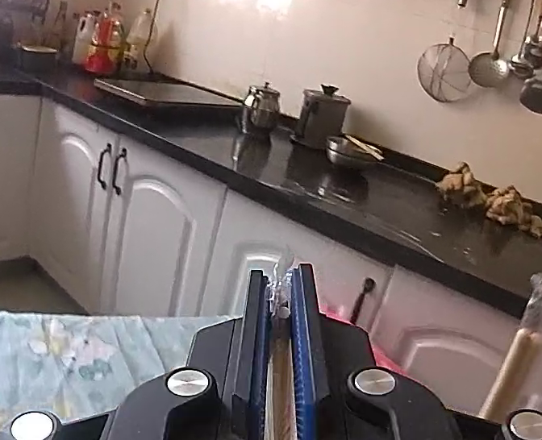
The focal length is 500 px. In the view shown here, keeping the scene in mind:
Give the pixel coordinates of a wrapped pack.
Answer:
[280, 431]

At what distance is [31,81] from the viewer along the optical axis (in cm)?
138.6

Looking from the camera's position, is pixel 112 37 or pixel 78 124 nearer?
pixel 78 124

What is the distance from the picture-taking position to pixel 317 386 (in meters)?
0.081

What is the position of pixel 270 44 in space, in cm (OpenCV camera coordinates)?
(-0.1, -57.7, 157.2)

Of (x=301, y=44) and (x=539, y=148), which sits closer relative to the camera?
(x=539, y=148)

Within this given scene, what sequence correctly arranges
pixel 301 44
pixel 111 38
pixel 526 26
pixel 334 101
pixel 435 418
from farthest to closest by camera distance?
pixel 111 38
pixel 301 44
pixel 334 101
pixel 526 26
pixel 435 418

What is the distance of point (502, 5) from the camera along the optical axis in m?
1.115

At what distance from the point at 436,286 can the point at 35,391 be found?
614 millimetres

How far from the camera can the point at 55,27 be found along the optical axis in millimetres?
1783

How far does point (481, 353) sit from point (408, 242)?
228 mm

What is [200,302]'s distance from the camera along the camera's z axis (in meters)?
1.134

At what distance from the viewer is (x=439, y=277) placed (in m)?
0.769

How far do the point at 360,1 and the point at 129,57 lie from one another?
36.61 inches

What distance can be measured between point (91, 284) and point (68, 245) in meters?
0.155

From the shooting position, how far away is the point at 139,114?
1.230 meters

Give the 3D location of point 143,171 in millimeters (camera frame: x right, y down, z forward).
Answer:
(-314, -117, 1194)

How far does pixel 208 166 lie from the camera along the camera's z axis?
1027 mm
